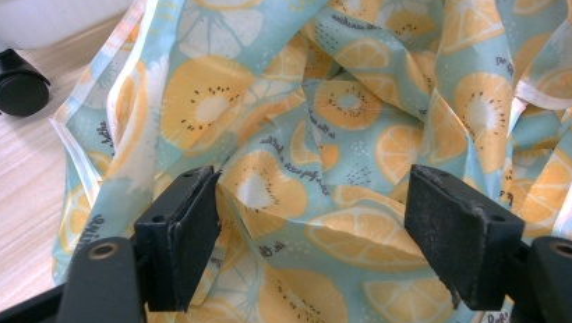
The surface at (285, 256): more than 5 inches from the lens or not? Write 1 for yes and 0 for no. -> 0
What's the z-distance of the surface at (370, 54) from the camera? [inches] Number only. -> 6.7
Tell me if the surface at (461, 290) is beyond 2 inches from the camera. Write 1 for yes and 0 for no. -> 1
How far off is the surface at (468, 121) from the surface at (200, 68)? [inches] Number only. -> 4.5
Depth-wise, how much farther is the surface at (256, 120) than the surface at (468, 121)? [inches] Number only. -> 0.9
